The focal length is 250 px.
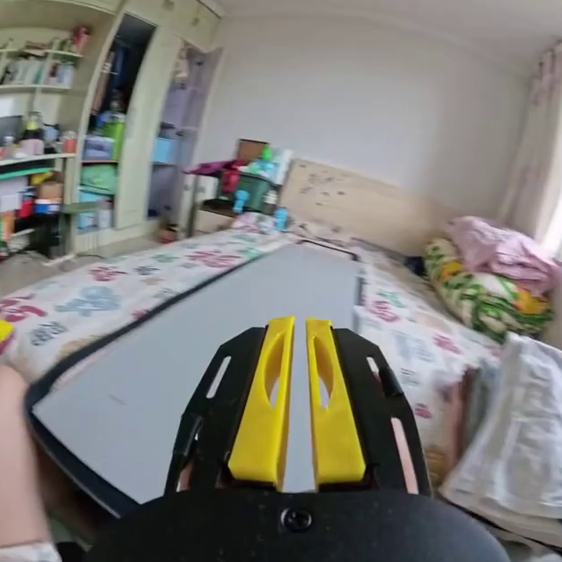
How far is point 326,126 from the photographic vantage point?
7.999ft

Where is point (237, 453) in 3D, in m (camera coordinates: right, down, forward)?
(-0.013, 0.046, 0.057)

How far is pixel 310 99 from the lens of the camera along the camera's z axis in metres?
2.41

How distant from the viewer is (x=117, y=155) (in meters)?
2.29

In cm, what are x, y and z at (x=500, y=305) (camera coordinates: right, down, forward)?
(126.1, 8.4, 110.0)

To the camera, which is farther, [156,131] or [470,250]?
[156,131]

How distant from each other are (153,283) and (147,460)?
0.65 meters

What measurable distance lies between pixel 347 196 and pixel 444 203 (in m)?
1.02

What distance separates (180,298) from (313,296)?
0.49 metres

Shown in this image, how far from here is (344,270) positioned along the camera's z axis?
1.46 m

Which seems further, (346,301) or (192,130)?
(192,130)

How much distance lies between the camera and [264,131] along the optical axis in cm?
266.0

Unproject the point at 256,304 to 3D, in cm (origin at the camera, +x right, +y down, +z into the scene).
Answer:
(-7.8, 7.2, 79.6)

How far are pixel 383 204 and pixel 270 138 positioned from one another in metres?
1.44

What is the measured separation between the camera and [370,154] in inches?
93.05

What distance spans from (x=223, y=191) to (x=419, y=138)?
209.6 centimetres

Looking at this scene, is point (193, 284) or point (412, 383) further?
point (193, 284)

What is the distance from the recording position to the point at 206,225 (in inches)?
96.28

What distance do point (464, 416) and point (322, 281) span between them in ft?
2.69

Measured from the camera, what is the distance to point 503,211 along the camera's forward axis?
1.76 meters

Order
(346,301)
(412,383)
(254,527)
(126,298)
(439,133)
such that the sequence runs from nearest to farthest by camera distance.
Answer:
(254,527) → (412,383) → (126,298) → (346,301) → (439,133)

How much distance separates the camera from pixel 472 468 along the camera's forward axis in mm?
258

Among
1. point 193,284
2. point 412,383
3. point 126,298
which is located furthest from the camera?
point 193,284
